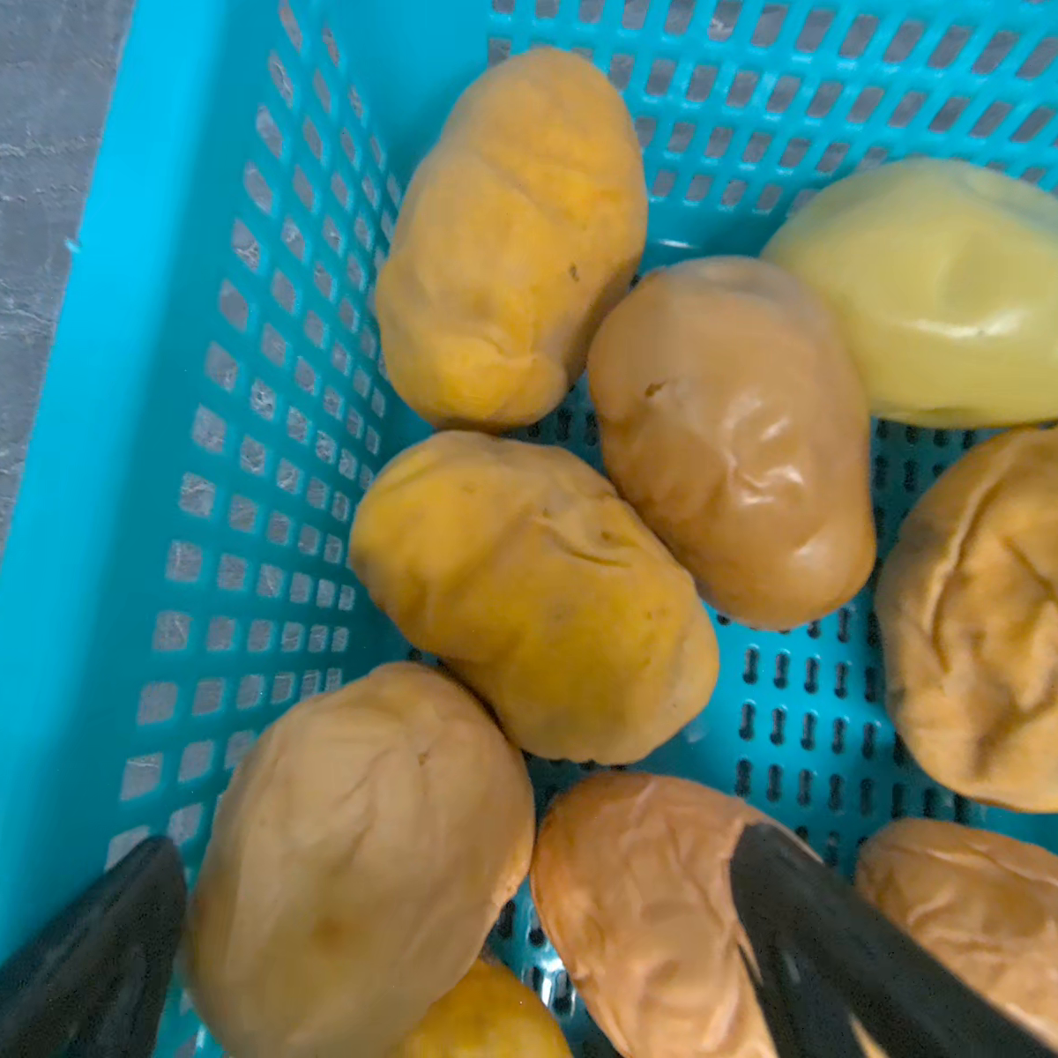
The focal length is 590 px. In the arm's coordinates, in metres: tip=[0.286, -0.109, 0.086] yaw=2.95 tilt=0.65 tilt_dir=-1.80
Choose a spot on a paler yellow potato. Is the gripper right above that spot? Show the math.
Paler yellow potato: at (522, 222)
Spot straight below the gripper: (448, 856)
Offset right in the picture ≈ 0.017 m
Offset up in the picture ≈ 0.122 m
Picture right, in the arm's axes = (cos(yaw), sin(yaw)) = (cos(2.95), sin(2.95)) = (-0.982, 0.190)
Picture up, in the arm's axes = (-sin(yaw), cos(yaw)) = (-0.190, -0.982)
Move = offset right × picture right + offset up × picture up = 0.017 × (-0.982, 0.190) + 0.122 × (-0.190, -0.982) = (-0.040, -0.117) m
Goal = tip + move = (0.286, -0.109) + (-0.040, -0.117) = (0.246, -0.226) m
Length of the move = √((-0.040)² + (-0.117)²) = 0.124 m
Lined up (within 0.02 m)? 0.124 ≥ 0.02, so no
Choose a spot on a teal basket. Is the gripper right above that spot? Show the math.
Teal basket: at (182, 611)
Spot straight below the gripper: (448, 856)
Offset right in the picture ≈ -0.046 m
Offset up in the picture ≈ 0.039 m
Picture right, in the arm's axes = (cos(yaw), sin(yaw)) = (cos(2.95), sin(2.95)) = (-0.982, 0.190)
Picture up, in the arm's axes = (-sin(yaw), cos(yaw)) = (-0.190, -0.982)
Move = offset right × picture right + offset up × picture up = -0.046 × (-0.982, 0.190) + 0.039 × (-0.190, -0.982) = (0.038, -0.047) m
Goal = tip + move = (0.286, -0.109) + (0.038, -0.047) = (0.324, -0.156) m
Length of the move = √(0.038² + (-0.047)²) = 0.060 m
Lined up (within 0.02 m)? 0.060 ≥ 0.02, so no
